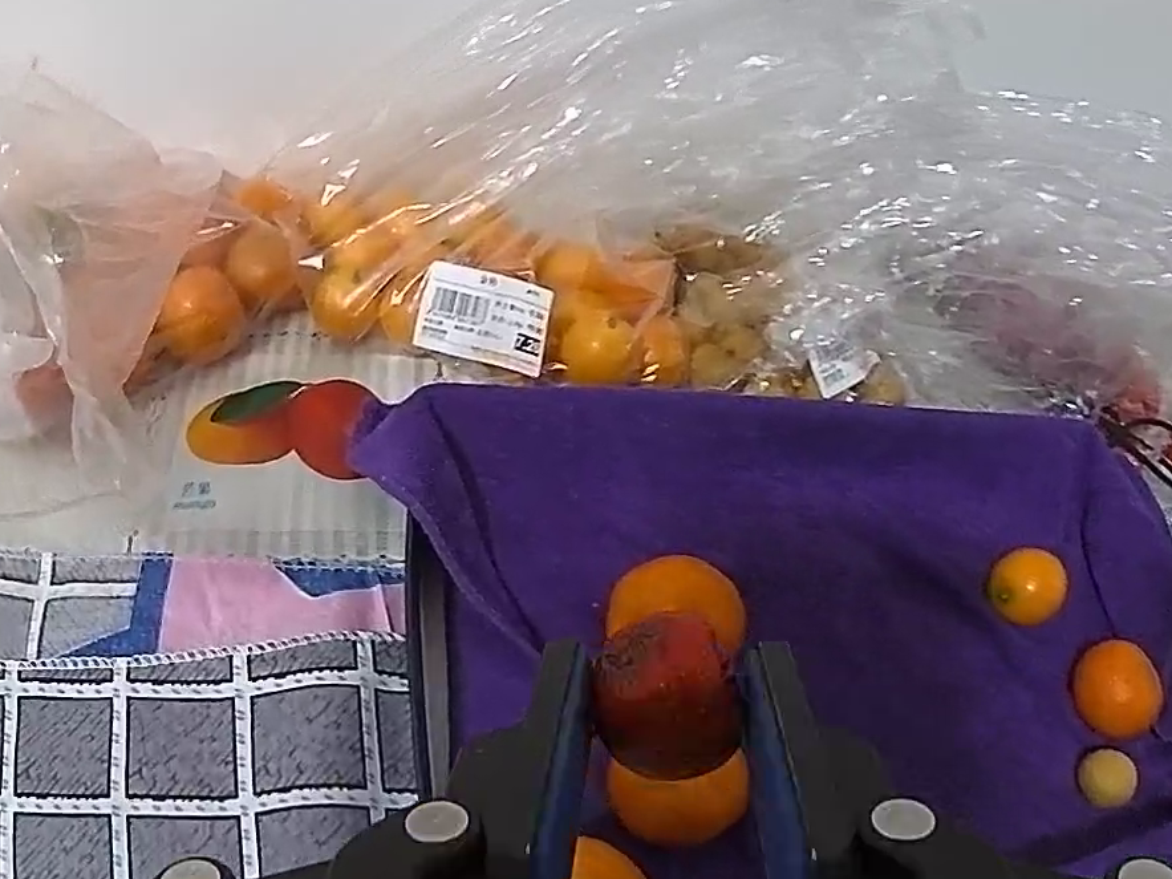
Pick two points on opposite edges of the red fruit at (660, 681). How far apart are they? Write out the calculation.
Real span ≈ 2.4 cm
Opposite edges: (650, 616), (677, 779)
Span in the image = sqrt((677 - 650)^2 + (779 - 616)^2) = 165 px
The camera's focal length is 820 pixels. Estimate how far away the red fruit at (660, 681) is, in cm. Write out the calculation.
Depth = focal length * real span / span in the image = 820 * 2.4 / 165 = 11.9 cm
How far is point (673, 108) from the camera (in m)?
0.320
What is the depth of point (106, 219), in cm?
21.0
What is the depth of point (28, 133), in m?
0.164
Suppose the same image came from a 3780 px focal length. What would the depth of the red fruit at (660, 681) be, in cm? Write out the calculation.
Depth = focal length * real span / span in the image = 3780 * 2.4 / 165 = 55.0 cm
